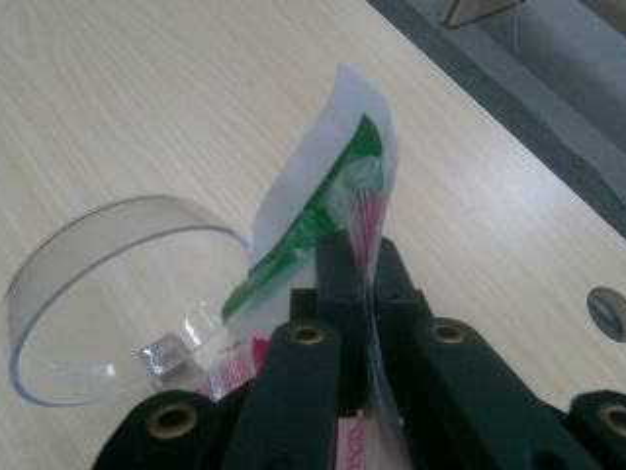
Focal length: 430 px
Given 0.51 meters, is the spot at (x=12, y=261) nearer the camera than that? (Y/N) Y
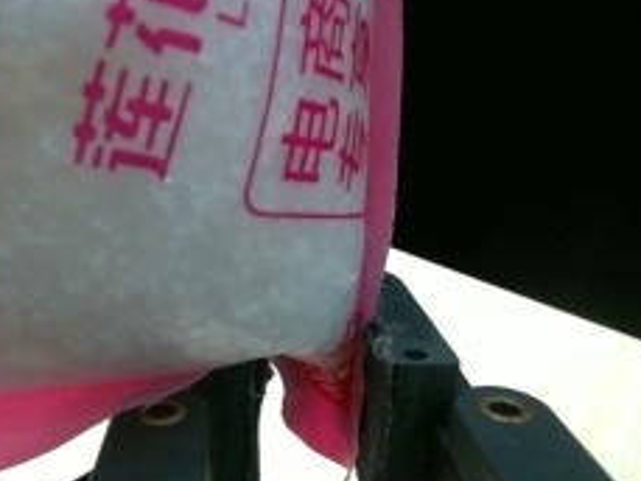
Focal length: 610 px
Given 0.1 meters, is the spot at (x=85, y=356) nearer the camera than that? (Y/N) Y
